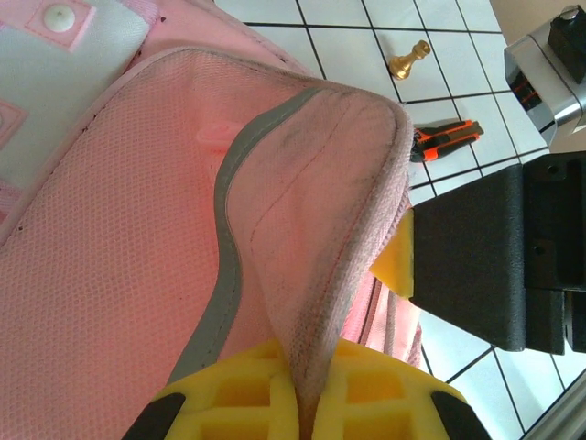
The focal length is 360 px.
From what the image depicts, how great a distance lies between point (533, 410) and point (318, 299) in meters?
0.482

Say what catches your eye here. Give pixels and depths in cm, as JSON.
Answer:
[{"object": "gold chess pawn", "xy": [409, 60], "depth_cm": 41.6}]

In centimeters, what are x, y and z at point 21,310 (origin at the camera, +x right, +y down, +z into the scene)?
(-12.4, 4.0, 16.4)

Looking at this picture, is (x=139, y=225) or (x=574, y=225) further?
(x=139, y=225)

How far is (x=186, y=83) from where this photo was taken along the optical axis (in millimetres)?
208

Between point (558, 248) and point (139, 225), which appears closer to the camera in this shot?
point (558, 248)

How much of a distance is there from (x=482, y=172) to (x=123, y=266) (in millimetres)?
455

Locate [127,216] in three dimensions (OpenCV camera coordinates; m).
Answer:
(-0.084, -0.003, 0.186)

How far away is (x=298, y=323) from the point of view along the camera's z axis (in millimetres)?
77

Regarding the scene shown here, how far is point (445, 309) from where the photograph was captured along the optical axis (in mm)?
127

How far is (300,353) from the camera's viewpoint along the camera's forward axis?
0.254ft

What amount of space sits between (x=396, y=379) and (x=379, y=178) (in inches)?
1.65

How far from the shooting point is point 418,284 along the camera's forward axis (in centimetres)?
13.3

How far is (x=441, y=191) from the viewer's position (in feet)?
1.406

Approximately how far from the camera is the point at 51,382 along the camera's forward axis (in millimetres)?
160

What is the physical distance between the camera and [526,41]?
0.485 feet

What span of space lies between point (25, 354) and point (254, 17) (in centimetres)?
33.7

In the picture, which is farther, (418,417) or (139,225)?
(139,225)
